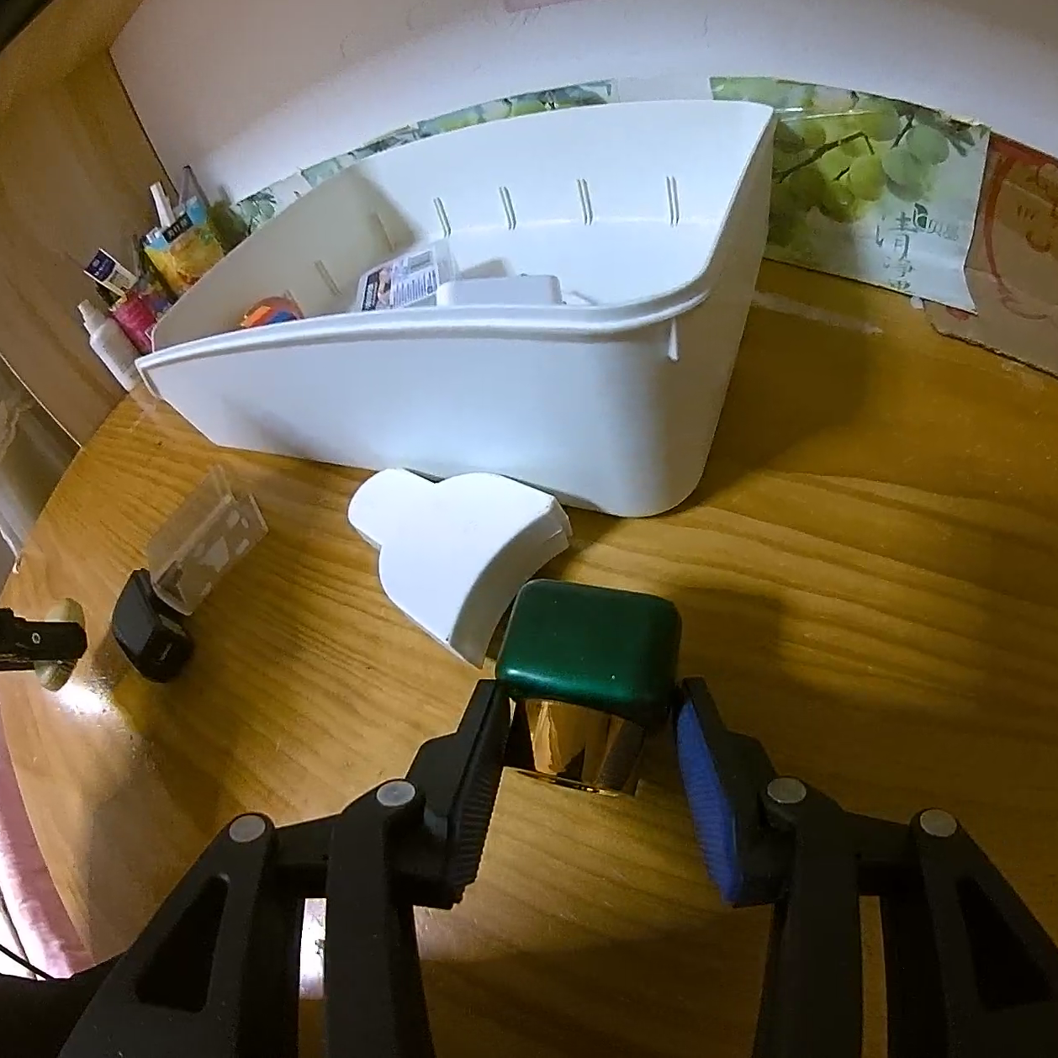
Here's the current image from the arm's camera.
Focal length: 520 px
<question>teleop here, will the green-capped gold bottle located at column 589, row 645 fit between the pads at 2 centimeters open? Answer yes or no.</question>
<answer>No</answer>
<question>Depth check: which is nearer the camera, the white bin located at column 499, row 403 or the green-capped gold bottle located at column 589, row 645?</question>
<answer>The green-capped gold bottle</answer>
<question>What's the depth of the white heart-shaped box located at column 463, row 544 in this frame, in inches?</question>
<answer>6.0 inches</answer>
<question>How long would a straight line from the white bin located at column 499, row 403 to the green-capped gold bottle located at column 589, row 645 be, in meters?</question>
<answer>0.070 meters</answer>
